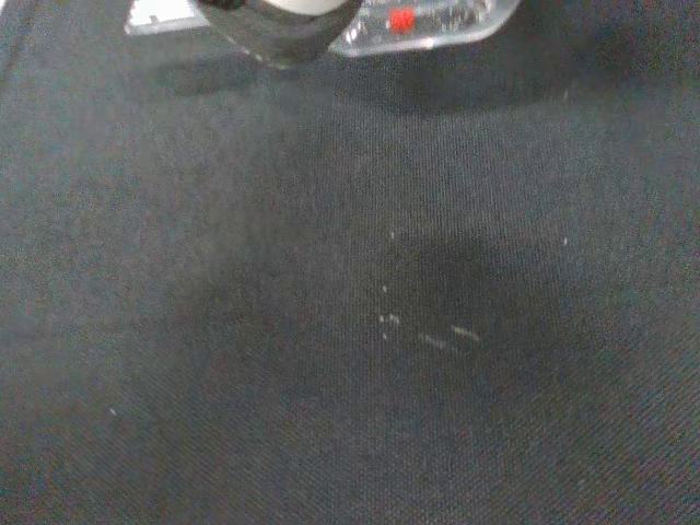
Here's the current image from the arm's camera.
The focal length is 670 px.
The depth of pixel (x=553, y=25) is 16.8 cm.
The depth of pixel (x=225, y=111) is 17.8 cm.
The depth of pixel (x=473, y=452) is 12.2 cm.
The depth of pixel (x=346, y=102) is 17.0 cm.
The depth of pixel (x=14, y=303) is 16.1 cm.
The depth of pixel (x=491, y=177) is 15.0 cm.
Measured in 3D, the distance from pixel (x=553, y=25) to pixel (x=473, y=452) is 10.8 cm.
